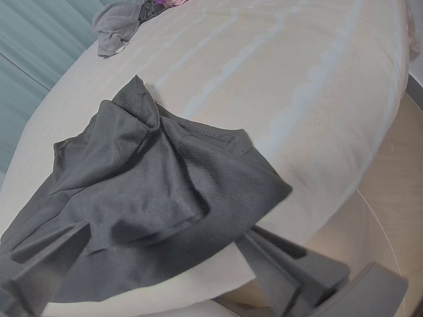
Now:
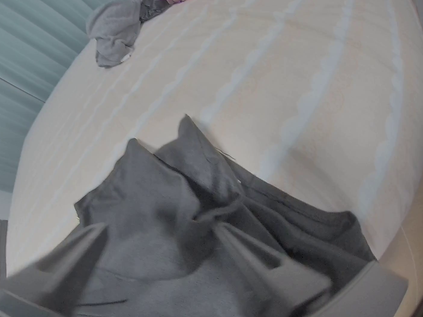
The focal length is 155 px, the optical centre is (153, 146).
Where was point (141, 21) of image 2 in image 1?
[140, 21]
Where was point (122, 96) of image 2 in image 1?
[109, 77]
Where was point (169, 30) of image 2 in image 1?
[156, 28]
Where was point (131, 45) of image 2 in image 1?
[127, 40]
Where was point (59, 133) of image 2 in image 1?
[57, 110]
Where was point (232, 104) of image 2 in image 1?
[177, 74]
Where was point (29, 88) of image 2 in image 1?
[37, 75]
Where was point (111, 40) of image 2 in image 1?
[109, 33]
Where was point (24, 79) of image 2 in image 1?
[33, 65]
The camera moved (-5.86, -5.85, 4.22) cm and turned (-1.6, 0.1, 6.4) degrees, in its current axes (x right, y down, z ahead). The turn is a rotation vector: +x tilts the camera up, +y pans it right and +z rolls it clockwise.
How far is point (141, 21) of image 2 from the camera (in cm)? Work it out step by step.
In image 1: (140, 21)
Lens distortion: too large to triangulate
Depth: about 38.9 cm
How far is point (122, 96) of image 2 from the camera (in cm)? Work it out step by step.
In image 1: (109, 77)
Lens distortion: too large to triangulate
Depth: about 27.2 cm
